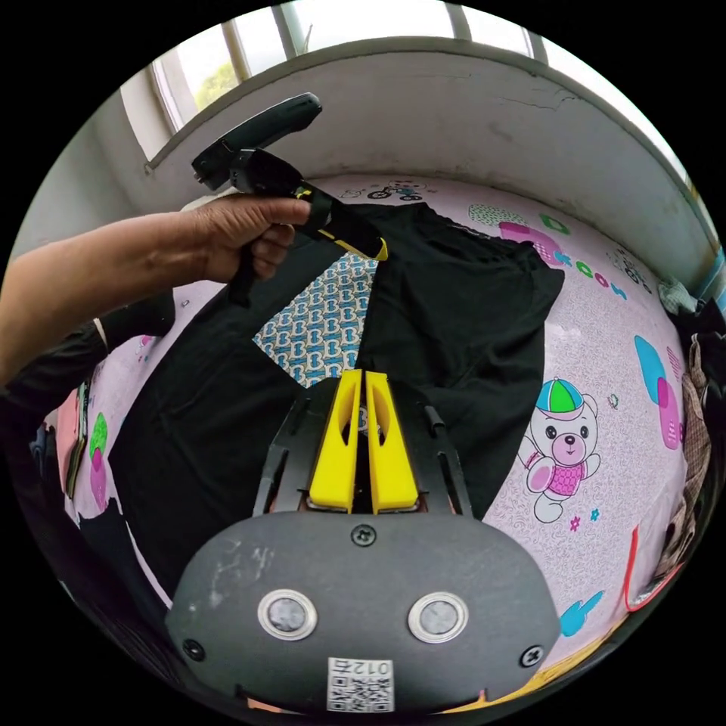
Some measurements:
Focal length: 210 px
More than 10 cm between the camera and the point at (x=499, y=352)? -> yes
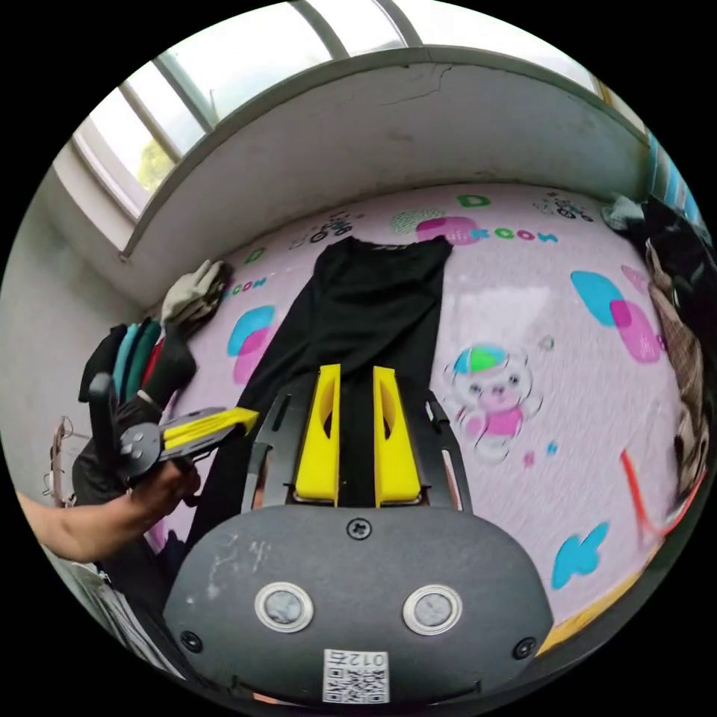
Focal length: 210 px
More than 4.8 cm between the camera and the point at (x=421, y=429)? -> yes
